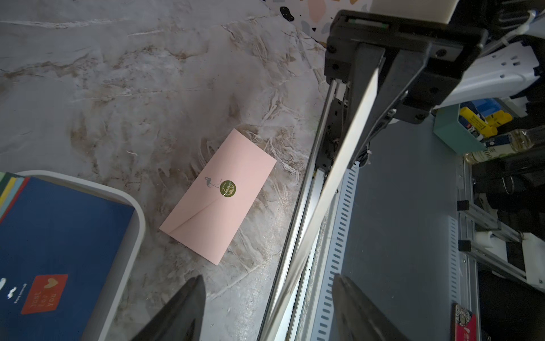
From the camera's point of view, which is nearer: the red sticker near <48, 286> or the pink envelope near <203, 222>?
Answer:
The red sticker.
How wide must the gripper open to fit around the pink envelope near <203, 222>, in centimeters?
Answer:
10.9 centimeters.
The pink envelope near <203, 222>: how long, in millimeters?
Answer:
216 millimeters.
